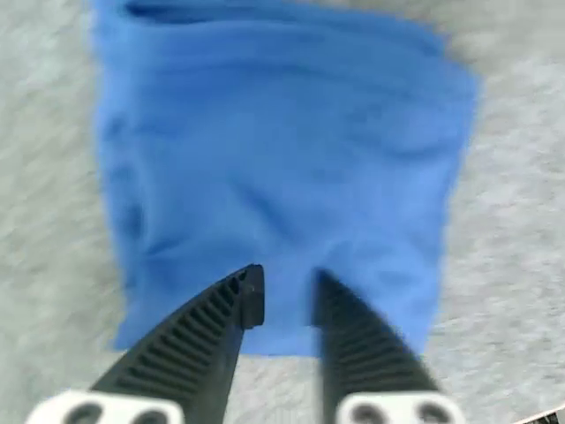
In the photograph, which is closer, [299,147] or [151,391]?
[151,391]

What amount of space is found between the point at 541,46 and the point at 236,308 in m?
0.183

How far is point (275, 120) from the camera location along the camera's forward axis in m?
0.180

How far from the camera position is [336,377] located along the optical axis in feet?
0.277

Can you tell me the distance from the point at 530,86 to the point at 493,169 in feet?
0.136

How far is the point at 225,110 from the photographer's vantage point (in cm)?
17.8

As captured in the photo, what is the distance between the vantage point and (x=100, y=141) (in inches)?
7.06

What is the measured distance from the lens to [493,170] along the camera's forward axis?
0.202 m

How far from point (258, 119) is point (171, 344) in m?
0.113

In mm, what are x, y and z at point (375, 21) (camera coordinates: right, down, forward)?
(41, -79, 170)

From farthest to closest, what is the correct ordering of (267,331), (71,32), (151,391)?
(267,331) → (71,32) → (151,391)

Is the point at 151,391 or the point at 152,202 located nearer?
the point at 151,391

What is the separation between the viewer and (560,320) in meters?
0.236

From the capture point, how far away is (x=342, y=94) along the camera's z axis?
0.587ft

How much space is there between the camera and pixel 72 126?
18.0cm

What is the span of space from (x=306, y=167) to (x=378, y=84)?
0.048 metres

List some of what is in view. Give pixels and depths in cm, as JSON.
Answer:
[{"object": "folded blue shirt", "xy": [282, 167], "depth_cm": 18.6}]

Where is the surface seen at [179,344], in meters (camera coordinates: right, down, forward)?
(-0.023, 0.032, 0.094)
